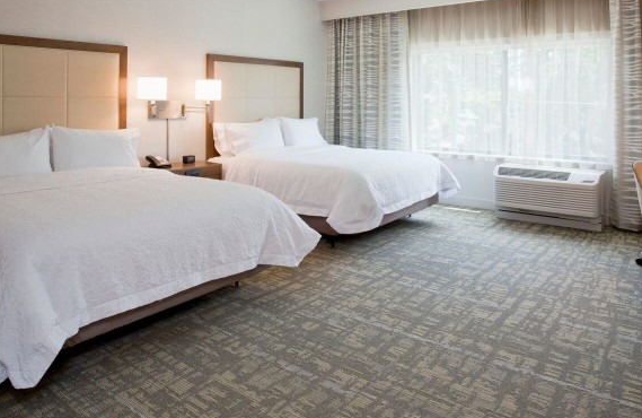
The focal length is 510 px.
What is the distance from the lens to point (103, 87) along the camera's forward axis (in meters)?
4.69

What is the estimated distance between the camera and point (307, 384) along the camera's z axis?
2387 millimetres

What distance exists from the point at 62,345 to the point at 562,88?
16.9 ft

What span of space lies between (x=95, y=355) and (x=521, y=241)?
145 inches

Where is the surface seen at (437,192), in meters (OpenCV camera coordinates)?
(1.30, -0.18, 5.57)

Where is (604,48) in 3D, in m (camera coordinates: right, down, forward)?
(2.93, -1.66, 5.02)

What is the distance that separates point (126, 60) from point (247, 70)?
1484 millimetres

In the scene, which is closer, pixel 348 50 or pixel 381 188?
pixel 381 188

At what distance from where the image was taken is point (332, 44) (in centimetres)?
695

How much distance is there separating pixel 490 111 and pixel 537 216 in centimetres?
139

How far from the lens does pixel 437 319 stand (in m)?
3.05

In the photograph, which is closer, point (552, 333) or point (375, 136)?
point (552, 333)

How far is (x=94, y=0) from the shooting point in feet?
15.0

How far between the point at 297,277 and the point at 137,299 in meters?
1.41

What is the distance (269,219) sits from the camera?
338 cm

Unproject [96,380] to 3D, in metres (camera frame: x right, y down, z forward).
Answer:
(-1.05, 0.80, 2.50)

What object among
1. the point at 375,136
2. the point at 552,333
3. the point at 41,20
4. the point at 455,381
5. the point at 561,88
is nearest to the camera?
the point at 455,381

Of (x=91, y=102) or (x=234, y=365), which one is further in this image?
(x=91, y=102)

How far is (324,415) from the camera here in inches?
84.6

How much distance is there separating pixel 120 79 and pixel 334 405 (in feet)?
12.5

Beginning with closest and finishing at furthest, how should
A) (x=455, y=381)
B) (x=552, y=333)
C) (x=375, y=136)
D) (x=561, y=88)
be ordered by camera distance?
1. (x=455, y=381)
2. (x=552, y=333)
3. (x=561, y=88)
4. (x=375, y=136)

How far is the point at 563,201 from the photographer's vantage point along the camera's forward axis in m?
5.06

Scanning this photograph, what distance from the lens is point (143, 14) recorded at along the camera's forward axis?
494 centimetres
